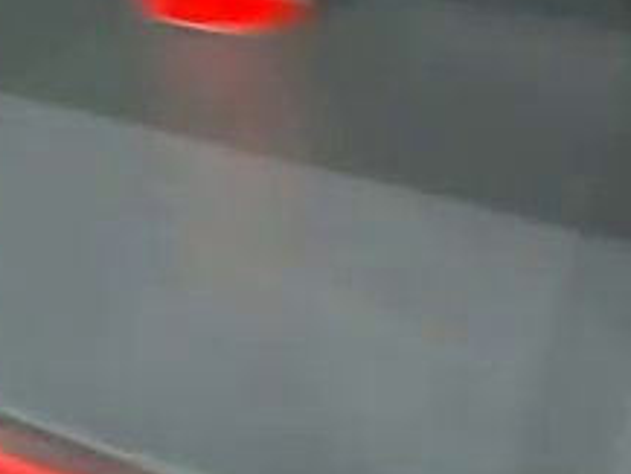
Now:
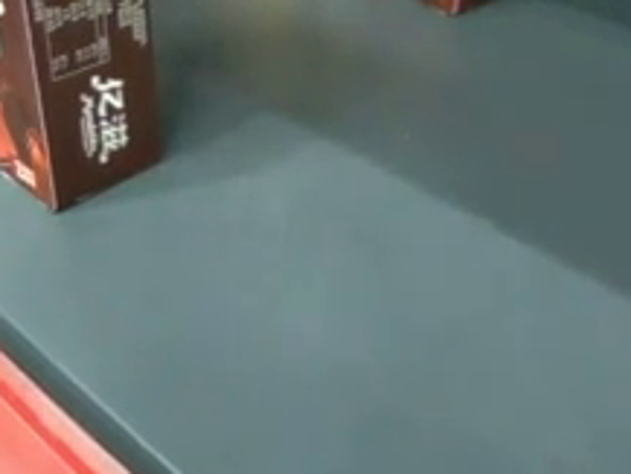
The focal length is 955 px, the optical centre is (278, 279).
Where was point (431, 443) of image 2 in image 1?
out of view
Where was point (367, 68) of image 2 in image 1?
out of view
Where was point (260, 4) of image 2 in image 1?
out of view
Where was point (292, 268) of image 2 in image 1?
out of view
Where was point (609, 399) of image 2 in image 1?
out of view
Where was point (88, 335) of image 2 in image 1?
out of view
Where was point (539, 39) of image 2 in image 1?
out of view
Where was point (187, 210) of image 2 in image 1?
out of view
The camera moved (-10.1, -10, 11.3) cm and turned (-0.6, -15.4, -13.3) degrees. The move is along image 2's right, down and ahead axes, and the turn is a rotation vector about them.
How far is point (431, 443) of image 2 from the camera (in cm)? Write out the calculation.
Same point in image 1: out of view, so can't triangulate
Depth: about 23.8 cm
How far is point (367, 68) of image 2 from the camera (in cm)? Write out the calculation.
Same point in image 1: out of view, so can't triangulate
Depth: about 37.8 cm
